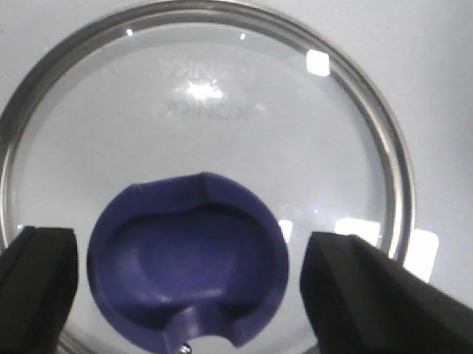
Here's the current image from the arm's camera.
Question: Test: the blue knob width greater than 3.7 cm?
a) No
b) Yes
Answer: b

Question: Could you estimate how far the lid is from the camera?
a) 13 cm
b) 7 cm
Answer: a

